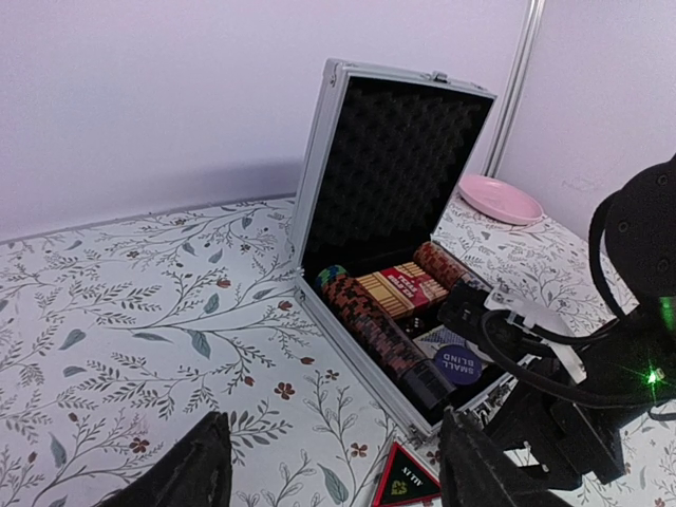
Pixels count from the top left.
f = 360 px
(1) Need the left-right offset of the silver case at column 339, row 71 wrt the fingertips.
Solution: Right: 0.1 inches
(2) how far forward along the gripper's pointing direction is the silver case at column 339, row 71 relative to the finger tips
Solution: 8.4 inches
